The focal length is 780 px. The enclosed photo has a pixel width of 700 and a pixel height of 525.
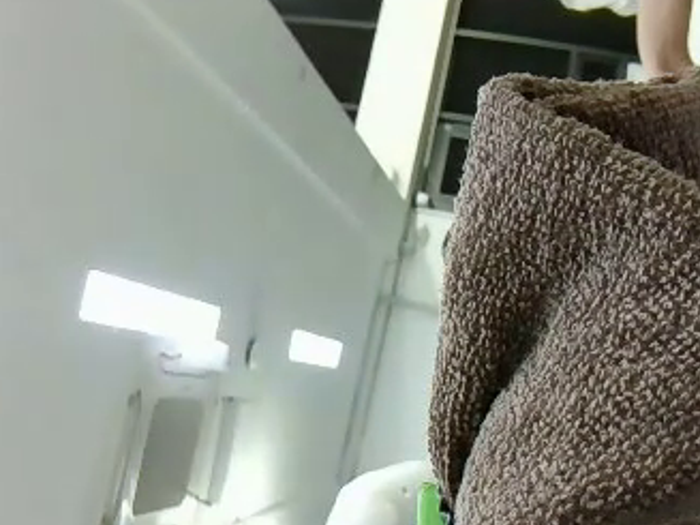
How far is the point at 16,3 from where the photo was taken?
200.9cm

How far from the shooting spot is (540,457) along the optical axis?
109 mm

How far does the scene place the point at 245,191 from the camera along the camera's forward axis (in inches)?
142.24

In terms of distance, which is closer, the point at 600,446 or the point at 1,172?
the point at 600,446

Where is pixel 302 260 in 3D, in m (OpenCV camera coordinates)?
(-0.265, -0.014, 4.409)

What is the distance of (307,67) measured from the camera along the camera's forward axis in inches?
159.95

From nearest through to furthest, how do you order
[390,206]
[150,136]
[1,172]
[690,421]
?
[690,421] < [1,172] < [150,136] < [390,206]

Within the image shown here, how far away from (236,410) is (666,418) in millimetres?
3754

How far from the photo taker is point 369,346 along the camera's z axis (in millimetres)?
5979

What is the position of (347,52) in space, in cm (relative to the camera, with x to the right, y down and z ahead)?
(-1.2, -183.4, 666.2)

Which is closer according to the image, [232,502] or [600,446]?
[600,446]

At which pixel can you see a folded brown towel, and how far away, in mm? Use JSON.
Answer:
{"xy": [615, 365], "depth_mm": 107}

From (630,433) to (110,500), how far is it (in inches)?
118.37

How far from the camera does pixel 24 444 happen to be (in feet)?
7.573

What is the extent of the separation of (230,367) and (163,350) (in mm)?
643

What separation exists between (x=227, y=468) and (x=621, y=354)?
12.364 ft

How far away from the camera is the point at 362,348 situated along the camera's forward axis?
19.057 feet

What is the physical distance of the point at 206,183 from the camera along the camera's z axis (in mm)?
3254
